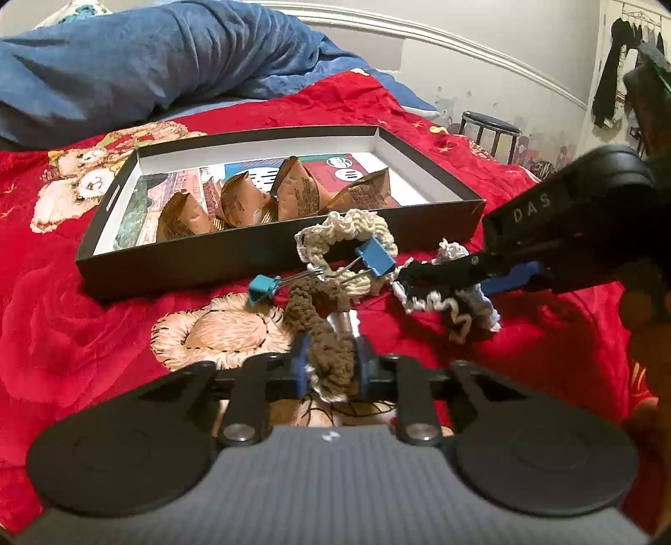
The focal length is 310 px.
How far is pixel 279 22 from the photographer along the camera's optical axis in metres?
0.624

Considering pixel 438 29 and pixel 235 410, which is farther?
pixel 438 29

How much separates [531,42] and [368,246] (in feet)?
7.005

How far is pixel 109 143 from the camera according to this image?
16.36 inches

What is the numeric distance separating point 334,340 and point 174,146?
0.312m

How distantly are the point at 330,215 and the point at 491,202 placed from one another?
0.795 ft

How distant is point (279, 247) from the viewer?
0.201 metres

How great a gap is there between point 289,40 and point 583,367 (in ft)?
2.958

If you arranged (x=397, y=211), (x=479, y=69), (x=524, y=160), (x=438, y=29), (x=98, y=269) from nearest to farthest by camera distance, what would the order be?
(x=98, y=269), (x=397, y=211), (x=438, y=29), (x=479, y=69), (x=524, y=160)

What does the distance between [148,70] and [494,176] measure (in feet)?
2.181

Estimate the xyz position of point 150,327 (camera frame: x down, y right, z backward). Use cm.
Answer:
(3.7, -11.0, -16.5)

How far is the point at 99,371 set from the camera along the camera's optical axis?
0.428 ft

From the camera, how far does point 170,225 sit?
18.8 centimetres

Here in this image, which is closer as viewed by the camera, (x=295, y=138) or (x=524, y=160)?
(x=295, y=138)

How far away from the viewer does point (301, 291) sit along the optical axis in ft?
0.512

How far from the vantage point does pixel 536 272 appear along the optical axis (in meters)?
0.166

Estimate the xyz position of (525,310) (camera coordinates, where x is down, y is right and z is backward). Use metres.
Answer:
(0.030, 0.134, -0.185)

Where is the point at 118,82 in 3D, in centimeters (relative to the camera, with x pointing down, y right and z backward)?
(-36.2, -41.7, -42.3)

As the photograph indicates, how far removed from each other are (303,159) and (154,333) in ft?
0.866

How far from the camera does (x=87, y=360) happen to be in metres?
0.134

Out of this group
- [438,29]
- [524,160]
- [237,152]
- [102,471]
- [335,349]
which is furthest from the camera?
[524,160]

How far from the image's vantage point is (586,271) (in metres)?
0.139
